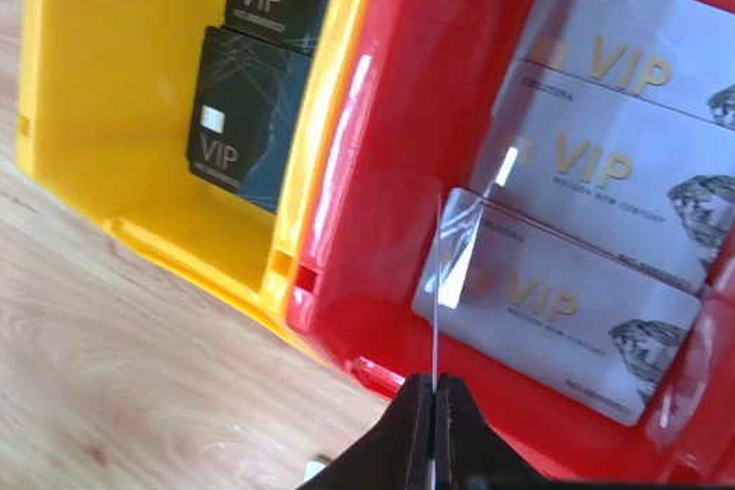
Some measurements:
> From end to end, how long is the silver-grey credit card at (x=543, y=303)? Answer in centimeters. Tell me briefly.
Around 9.4 centimetres, longest side.
> open gripper how much for the silver-grey credit card at (x=543, y=303)? Answer in centimeters. Tell me briefly.
5.2 centimetres or so.
> What's the distance from my viewpoint to the yellow bin? Answer in centimeters. Tell me briefly.
Approximately 20.8 centimetres.
